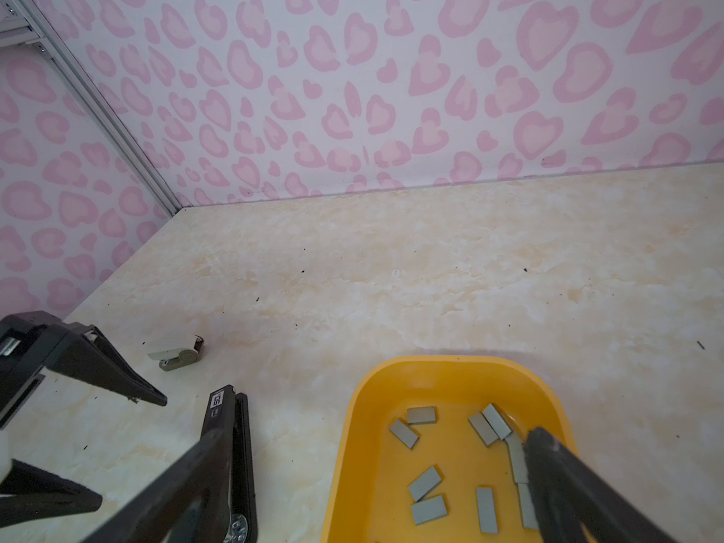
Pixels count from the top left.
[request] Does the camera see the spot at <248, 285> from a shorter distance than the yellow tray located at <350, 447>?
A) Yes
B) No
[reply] B
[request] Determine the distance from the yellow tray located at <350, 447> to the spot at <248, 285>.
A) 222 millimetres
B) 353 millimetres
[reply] B
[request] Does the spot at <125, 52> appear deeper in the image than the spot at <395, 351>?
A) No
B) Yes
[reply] B
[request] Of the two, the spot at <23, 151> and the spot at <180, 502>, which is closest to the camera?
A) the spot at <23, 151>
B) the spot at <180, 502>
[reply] B
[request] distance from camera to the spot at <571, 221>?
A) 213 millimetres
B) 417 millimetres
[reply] B
